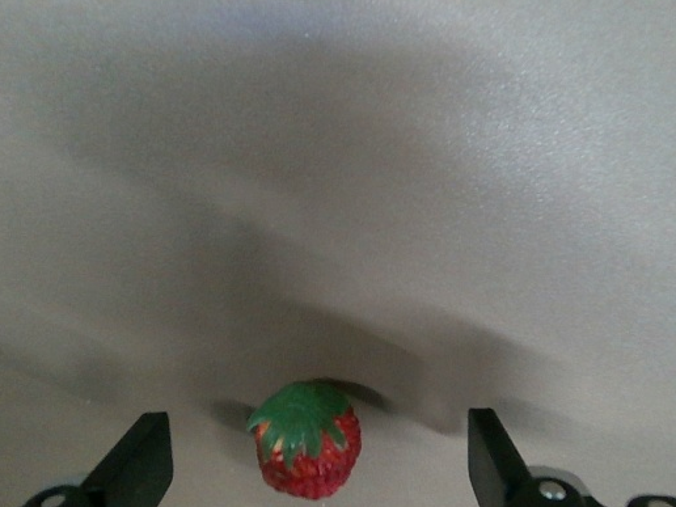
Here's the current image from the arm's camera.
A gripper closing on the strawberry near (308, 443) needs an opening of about 0.031 m.
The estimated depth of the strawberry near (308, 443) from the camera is 0.142 m.
